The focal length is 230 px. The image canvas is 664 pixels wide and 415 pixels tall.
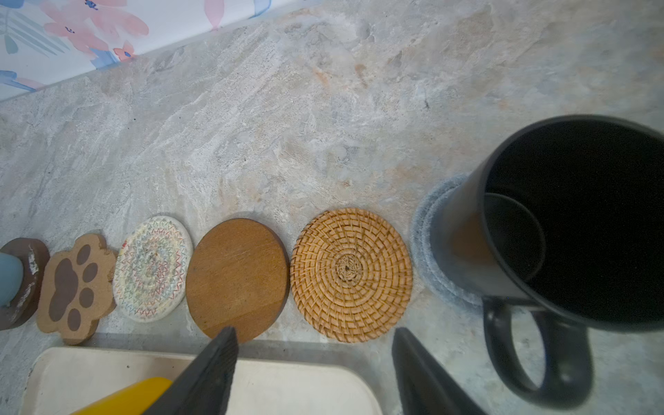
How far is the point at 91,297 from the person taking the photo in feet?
0.88

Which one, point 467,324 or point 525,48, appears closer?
point 467,324

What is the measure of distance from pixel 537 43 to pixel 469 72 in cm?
5.9

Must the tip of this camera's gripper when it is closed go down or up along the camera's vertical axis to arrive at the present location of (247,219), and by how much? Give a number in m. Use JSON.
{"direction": "up", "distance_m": 0.039}

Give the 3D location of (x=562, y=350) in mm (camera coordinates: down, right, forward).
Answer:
(56, 105, 98)

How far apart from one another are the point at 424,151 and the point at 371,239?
9.2 cm

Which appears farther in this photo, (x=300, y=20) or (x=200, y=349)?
(x=300, y=20)

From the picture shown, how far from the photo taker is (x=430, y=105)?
223 mm

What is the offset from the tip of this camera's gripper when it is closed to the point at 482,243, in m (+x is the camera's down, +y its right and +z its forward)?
(-0.035, 0.074, 0.007)

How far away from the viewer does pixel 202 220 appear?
10.26 inches

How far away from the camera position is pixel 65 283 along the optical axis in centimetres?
28.3

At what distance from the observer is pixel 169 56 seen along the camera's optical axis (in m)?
0.34

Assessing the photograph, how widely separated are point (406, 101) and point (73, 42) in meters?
0.50

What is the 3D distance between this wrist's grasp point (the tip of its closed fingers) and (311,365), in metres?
0.12

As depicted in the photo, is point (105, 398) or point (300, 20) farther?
point (300, 20)

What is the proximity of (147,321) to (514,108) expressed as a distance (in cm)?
40.0

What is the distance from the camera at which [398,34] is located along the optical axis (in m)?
0.25

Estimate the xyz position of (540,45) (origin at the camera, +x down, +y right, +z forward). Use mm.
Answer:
(-136, 204, 209)

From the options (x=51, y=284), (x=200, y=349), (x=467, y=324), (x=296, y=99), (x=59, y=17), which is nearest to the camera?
(x=467, y=324)

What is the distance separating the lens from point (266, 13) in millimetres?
320

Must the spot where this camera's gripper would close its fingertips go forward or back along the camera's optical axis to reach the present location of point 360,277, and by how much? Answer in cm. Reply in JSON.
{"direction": "forward", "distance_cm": 10.6}

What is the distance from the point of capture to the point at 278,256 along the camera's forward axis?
21.7cm

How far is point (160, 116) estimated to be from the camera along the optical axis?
31.5cm

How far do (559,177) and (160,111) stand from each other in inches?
16.08

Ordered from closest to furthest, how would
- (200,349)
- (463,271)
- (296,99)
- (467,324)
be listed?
(463,271), (467,324), (200,349), (296,99)

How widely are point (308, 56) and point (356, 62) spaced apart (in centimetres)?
5.9

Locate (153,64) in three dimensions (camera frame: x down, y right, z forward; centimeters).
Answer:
(-19.7, -23.7, 34.3)
